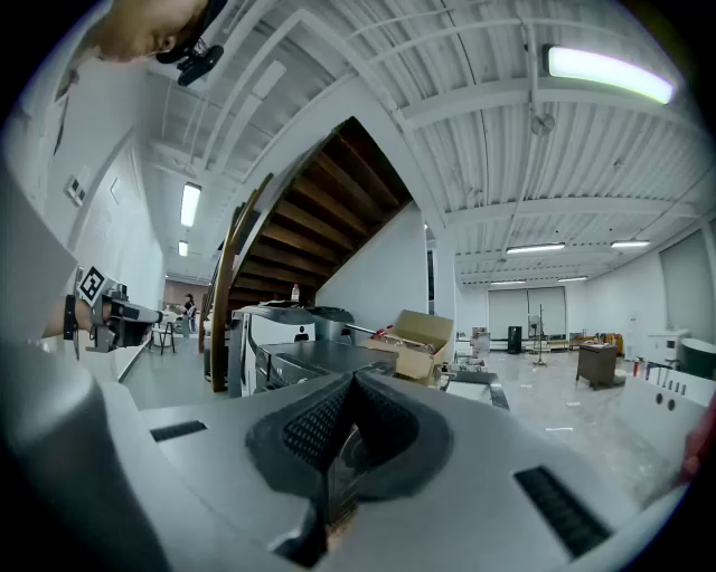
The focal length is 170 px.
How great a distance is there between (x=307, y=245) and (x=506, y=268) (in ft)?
15.10

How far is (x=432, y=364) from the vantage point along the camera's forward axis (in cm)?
92.9

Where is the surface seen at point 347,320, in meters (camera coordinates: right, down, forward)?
(-0.124, 0.352, 1.828)

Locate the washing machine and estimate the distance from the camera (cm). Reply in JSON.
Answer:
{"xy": [297, 362], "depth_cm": 61.7}

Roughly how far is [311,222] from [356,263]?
2.775ft

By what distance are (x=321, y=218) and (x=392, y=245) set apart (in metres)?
0.90

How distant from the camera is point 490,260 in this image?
3173 millimetres

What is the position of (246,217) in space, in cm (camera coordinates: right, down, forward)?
(-123.2, -78.1, 158.4)

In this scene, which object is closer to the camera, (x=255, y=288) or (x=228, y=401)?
(x=228, y=401)

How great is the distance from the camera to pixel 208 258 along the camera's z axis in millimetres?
3103

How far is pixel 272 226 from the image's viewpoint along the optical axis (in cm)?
148.0

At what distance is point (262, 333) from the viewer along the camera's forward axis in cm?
106.5

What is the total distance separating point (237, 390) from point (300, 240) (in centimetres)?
153.9

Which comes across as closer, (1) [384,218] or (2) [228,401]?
(2) [228,401]

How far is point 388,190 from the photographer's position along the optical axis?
164.2 cm

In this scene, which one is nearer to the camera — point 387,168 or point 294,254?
point 387,168

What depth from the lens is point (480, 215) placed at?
1.93 metres

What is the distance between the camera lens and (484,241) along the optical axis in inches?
109.16
